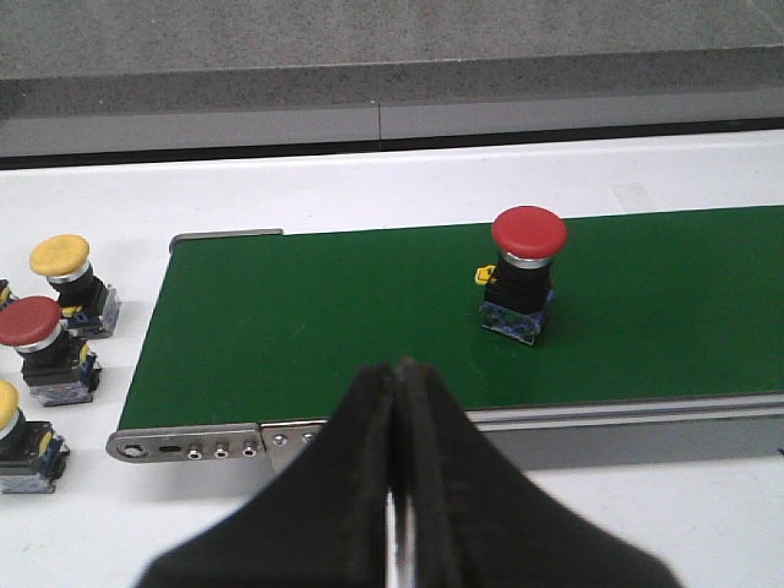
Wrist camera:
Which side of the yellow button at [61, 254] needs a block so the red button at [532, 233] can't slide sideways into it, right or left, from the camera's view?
right
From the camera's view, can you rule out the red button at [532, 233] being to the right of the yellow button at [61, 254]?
no
